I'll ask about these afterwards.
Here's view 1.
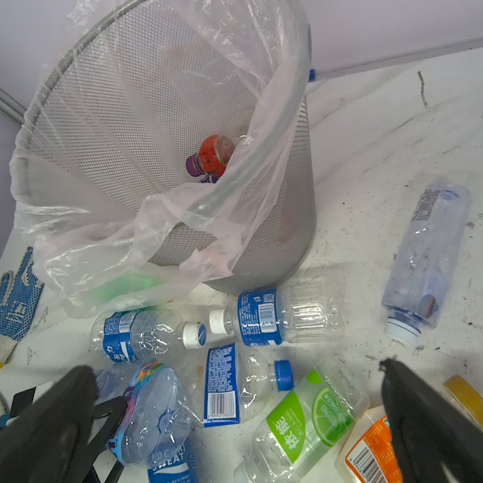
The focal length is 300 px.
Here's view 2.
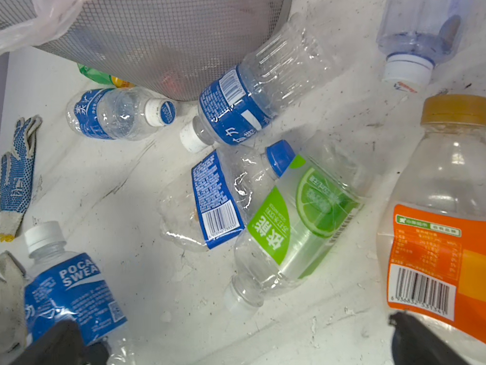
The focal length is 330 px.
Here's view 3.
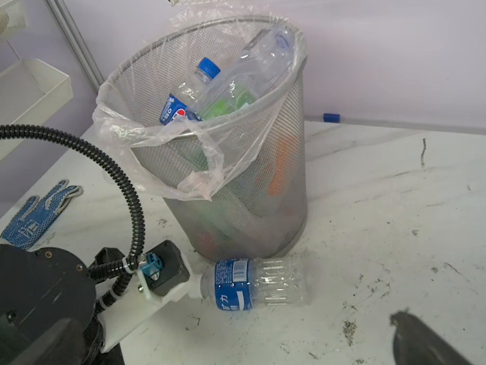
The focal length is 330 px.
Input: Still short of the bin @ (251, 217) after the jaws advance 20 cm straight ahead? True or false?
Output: True
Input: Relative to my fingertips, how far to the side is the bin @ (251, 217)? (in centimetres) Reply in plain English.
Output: 2.9 cm right, roughly.
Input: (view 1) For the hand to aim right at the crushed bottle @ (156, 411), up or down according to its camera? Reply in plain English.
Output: It has to go down to point at the crushed bottle @ (156, 411).
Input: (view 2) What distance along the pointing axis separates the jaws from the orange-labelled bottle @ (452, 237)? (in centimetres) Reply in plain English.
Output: Roughly 10.3 cm ahead of the tips.
